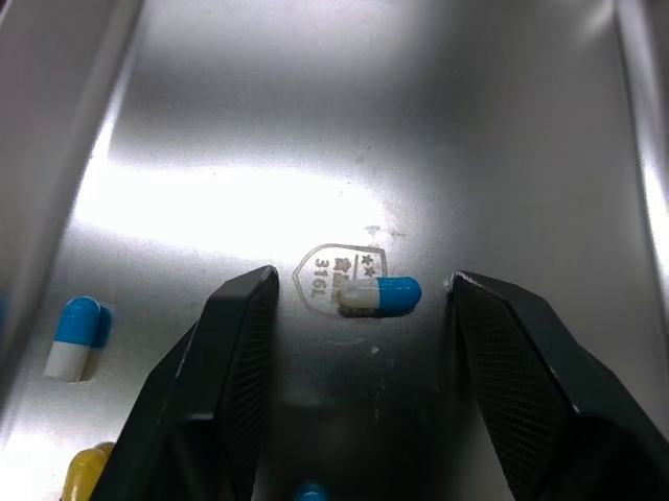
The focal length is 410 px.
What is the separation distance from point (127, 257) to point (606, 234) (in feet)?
0.430

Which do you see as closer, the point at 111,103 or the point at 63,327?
the point at 63,327

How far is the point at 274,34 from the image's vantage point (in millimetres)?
128

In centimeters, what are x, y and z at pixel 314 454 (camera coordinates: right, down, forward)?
(-0.4, 4.6, 9.3)

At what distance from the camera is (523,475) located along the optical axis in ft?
0.224

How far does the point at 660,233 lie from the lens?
0.115m

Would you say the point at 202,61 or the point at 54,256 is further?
the point at 202,61

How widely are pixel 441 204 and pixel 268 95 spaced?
0.198 ft

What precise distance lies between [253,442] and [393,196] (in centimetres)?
7.1

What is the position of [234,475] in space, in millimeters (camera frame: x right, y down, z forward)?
(-15, 35, 64)

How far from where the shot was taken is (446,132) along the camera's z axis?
121mm

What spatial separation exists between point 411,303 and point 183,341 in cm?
5.3

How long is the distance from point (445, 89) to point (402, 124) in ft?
0.064

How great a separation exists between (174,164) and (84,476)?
0.077 metres

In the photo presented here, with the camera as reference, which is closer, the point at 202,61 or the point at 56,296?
the point at 56,296

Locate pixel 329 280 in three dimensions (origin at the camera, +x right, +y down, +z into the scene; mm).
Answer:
(-1, 7, 106)

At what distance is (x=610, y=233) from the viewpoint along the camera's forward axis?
0.114 meters

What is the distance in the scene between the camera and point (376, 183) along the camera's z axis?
0.115m

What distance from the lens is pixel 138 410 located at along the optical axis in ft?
0.201

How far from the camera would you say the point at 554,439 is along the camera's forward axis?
0.059 meters

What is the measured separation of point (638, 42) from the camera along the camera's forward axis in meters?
0.136
